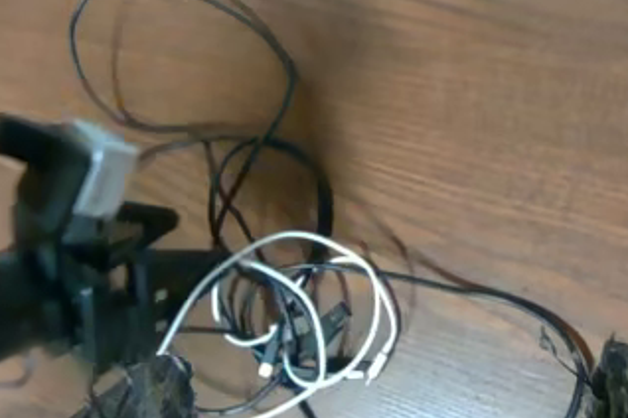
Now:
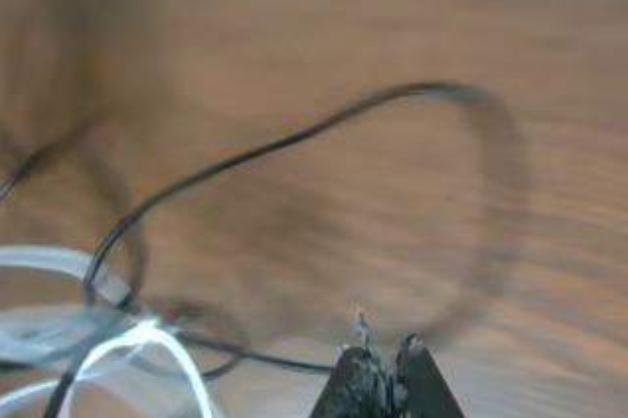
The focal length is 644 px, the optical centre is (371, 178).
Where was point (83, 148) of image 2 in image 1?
[179, 152]
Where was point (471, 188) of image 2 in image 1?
[481, 198]
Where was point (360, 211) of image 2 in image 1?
[392, 213]
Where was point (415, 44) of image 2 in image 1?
[442, 73]
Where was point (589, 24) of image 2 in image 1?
[588, 59]
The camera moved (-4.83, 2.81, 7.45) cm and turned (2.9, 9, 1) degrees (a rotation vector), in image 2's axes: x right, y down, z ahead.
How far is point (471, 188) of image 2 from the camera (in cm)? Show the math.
In image 1: (481, 198)
Lens distortion: small
With the camera's turn undone = (481, 198) rotated by (-2.9, -9, -1) degrees = (380, 229)
Disparity in x = 380 − 471 = -91 px
Pixels from centre = 380 − 371 = 9 px
Depth = (focal length × move right − pixels from centre × move ahead) / disparity = (644 × (-4.83) − 9 × 7.45) / (-91) = (-3110.52 − 67.05) / (-91) = -3177.57 / (-91) = 34.9 cm
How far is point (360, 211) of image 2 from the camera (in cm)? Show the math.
In image 1: (392, 213)
Lens distortion: small
With the camera's turn undone = (392, 213) rotated by (-2.9, -9, -1) degrees = (291, 247)
Disparity in x = 291 − 360 = -69 px
Pixels from centre = 291 − 371 = -80 px
Depth = (focal length × move right − pixels from centre × move ahead) / disparity = (644 × (-4.83) − (-80) × 7.45) / (-69) = (-3110.52 − (-596)) / (-69) = -2514.52 / (-69) = 36.4 cm
